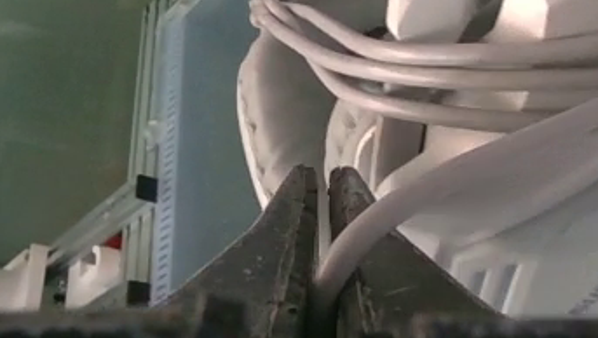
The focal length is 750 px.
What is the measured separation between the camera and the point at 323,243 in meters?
0.10

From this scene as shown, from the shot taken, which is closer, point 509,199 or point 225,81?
point 509,199

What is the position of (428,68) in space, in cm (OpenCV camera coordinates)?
(2.4, -1.9, 13.9)

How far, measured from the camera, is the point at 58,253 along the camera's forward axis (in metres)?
1.02

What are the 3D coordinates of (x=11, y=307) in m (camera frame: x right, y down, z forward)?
(-0.360, 0.171, 0.978)

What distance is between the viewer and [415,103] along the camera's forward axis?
0.476 ft

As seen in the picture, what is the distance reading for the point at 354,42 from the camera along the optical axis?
15.9 centimetres

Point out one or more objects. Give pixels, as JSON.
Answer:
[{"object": "grey cable", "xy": [525, 58]}]

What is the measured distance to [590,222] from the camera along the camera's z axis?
0.500 ft

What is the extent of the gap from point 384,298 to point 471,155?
52 mm

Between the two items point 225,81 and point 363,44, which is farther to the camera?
point 225,81

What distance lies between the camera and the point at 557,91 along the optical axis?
0.13m

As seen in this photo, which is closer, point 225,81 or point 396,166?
point 396,166

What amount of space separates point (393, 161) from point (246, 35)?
0.65 meters

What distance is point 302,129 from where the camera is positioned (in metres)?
0.22

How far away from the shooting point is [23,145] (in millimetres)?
1755

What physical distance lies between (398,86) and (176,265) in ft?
2.15
